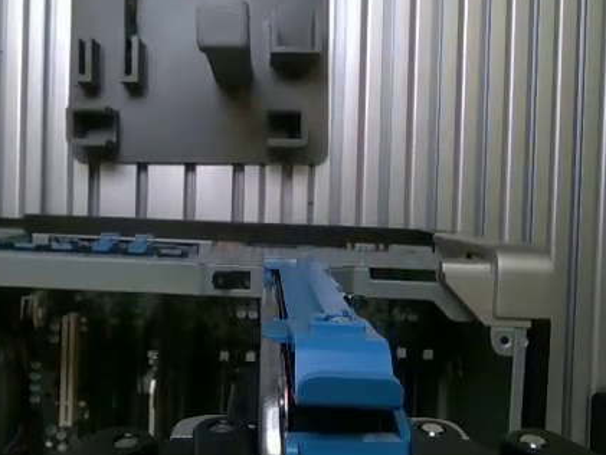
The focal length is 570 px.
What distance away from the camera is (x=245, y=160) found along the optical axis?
0.453 metres

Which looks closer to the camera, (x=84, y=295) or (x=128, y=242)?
(x=128, y=242)

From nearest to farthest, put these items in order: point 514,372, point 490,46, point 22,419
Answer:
1. point 514,372
2. point 22,419
3. point 490,46

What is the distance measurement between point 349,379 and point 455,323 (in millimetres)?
334

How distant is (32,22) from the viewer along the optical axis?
440mm

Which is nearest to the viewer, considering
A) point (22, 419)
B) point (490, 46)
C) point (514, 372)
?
point (514, 372)

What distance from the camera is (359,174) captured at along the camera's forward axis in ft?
1.523

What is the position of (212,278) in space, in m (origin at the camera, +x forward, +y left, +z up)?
(0.290, 0.047, -0.026)

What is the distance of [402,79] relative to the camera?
0.464 metres

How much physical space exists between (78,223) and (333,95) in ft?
0.749

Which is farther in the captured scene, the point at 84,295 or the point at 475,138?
the point at 475,138

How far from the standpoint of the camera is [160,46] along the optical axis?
0.442 m

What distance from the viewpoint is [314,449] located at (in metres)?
0.096

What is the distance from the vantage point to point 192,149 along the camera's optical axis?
44.9 cm

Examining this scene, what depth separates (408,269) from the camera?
1.028ft

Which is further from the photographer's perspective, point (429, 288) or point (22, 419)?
point (22, 419)

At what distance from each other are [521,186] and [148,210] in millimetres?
306

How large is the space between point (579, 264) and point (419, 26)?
23.8cm

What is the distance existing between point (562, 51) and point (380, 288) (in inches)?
11.69

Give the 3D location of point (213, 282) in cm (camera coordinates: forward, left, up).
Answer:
(29.0, 4.6, -2.9)

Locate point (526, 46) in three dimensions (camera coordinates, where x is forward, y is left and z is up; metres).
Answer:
(0.472, -0.183, 0.149)

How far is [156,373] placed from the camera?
1.259ft

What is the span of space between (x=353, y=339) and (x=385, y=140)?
1.211 ft
